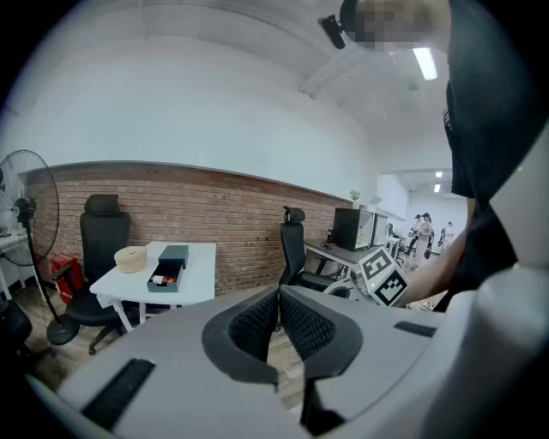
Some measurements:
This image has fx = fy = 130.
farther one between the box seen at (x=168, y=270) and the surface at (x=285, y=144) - the surface at (x=285, y=144)
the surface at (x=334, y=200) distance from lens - 2.01 m
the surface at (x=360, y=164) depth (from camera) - 2.09 m
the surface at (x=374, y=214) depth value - 1.49 m
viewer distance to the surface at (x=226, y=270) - 1.30 m
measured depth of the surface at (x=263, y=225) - 1.46 m
